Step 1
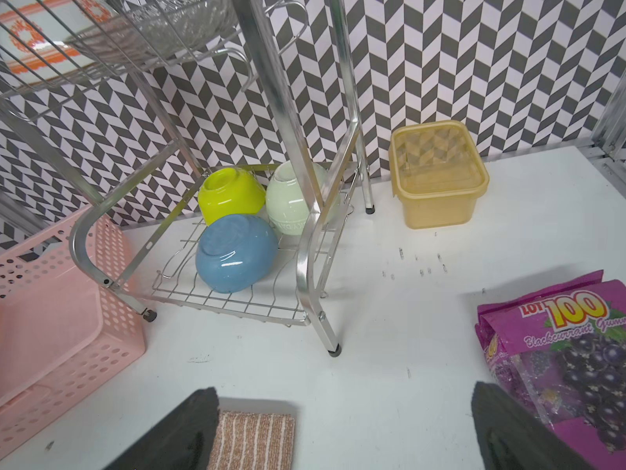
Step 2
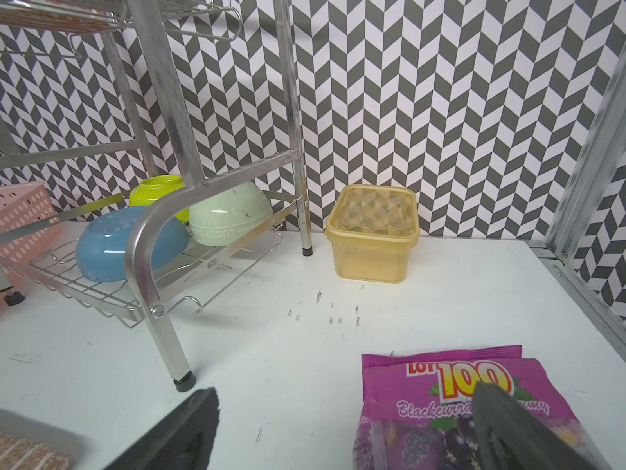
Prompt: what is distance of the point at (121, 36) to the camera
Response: ~16.5 inches

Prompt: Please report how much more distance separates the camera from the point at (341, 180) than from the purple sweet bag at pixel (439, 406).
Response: ~11.5 inches

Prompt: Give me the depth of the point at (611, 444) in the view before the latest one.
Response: ~6.7 inches

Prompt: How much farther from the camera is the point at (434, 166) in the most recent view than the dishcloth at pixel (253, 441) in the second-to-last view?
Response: 5.6 inches

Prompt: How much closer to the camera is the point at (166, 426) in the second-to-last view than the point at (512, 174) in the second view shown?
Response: 12.7 inches

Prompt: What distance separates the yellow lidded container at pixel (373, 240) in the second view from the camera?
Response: ~11.8 inches

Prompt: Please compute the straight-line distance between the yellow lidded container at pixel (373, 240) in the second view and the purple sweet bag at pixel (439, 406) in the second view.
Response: ~6.7 inches

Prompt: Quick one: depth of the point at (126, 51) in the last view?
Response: ~16.7 inches

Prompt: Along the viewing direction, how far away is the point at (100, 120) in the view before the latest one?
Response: ~18.4 inches

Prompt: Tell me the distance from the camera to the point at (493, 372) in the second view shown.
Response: ~6.9 inches

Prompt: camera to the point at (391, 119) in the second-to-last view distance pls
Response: ~17.3 inches

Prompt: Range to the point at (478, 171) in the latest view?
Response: ~15.8 inches

